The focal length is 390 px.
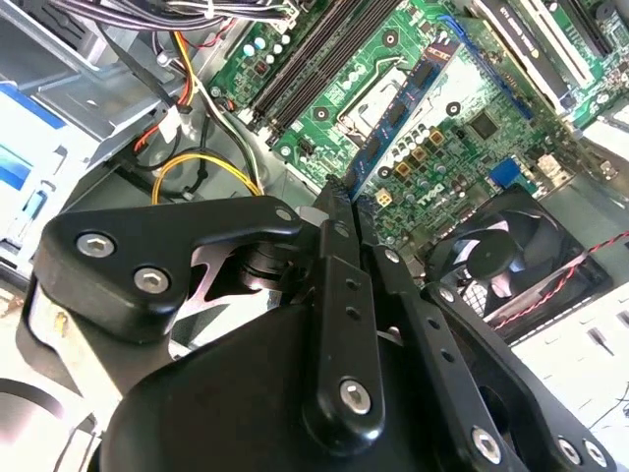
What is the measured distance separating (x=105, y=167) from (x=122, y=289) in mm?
302

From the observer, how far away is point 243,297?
4.56 inches

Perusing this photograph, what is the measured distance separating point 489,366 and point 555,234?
17.8 centimetres

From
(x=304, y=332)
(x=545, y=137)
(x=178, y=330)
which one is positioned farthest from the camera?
(x=545, y=137)

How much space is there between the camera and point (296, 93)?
0.30 meters

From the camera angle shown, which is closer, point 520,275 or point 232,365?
point 232,365

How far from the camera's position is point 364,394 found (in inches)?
2.55

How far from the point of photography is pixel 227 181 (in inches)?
14.04

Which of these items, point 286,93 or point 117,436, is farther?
point 286,93

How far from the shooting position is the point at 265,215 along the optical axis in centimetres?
10.8

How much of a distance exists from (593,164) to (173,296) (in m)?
0.29

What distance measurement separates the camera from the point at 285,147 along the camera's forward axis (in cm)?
32.9

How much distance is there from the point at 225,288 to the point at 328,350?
51 mm

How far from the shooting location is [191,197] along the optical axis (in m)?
0.36

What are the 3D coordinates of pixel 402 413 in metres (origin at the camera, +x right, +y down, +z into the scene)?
(0.016, 0.033, 0.071)

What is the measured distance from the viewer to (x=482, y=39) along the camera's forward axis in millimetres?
245

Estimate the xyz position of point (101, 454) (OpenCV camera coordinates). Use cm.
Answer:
(-2.8, 2.9, 5.0)

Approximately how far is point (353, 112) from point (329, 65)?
4.0 centimetres

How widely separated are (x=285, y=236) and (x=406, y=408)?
5.4cm

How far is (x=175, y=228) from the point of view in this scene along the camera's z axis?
8.7 centimetres

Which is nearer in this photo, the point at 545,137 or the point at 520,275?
the point at 520,275

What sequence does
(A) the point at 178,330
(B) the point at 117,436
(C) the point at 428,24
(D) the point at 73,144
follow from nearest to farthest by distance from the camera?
(B) the point at 117,436, (D) the point at 73,144, (A) the point at 178,330, (C) the point at 428,24

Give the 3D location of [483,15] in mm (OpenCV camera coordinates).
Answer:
(97, -125, 221)
